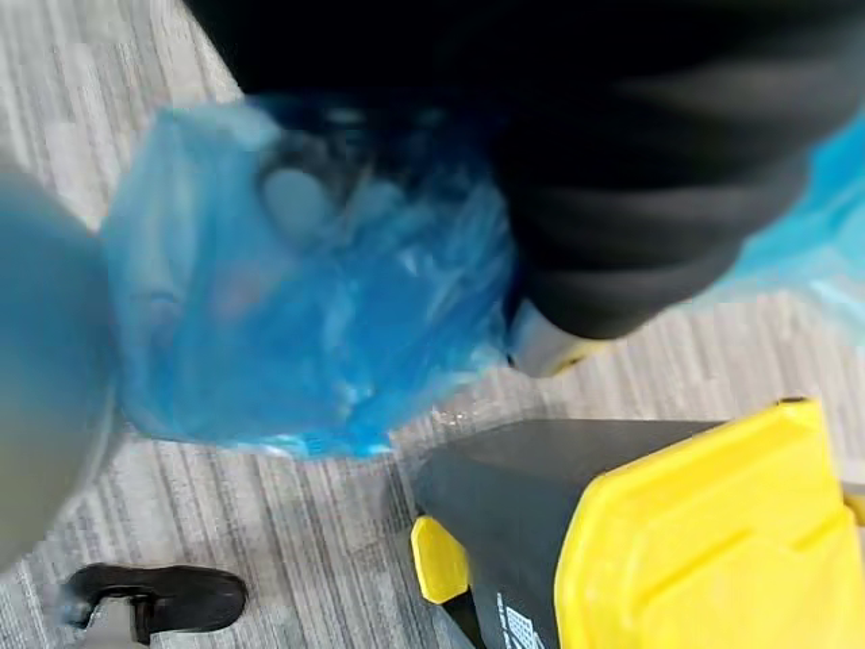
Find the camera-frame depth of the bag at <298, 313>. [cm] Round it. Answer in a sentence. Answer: The bag at <298, 313> has a depth from the camera of 8 cm.
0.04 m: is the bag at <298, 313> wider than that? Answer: yes
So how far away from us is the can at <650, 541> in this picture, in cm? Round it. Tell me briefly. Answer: The can at <650, 541> is at a depth of 27 cm.
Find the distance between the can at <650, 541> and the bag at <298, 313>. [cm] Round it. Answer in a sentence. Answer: Going straight from the can at <650, 541> to the bag at <298, 313> covers 28 cm.
